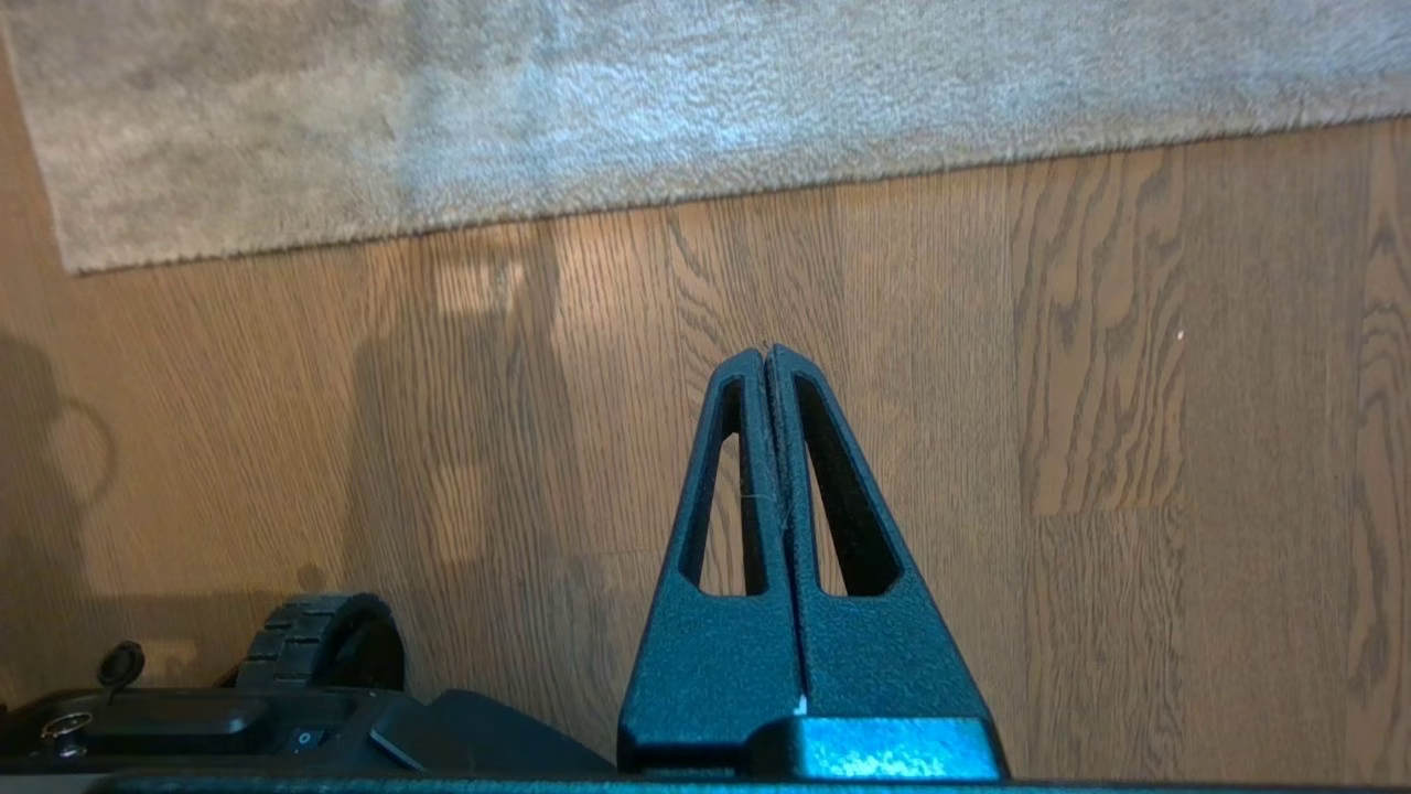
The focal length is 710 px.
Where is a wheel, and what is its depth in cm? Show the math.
Pixel: (325, 643)
Opposite edges: (253, 640), (402, 641)
Size in the image = sqrt((402 - 253)^2 + (641 - 640)^2) = 149 px
Real size ≈ 11.2 cm
Distance = focal length * real size / size in the image = 710 * 11.2 / 149 = 53.4 cm
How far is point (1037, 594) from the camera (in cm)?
56.1
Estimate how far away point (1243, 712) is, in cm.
57.4
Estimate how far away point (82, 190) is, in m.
0.546
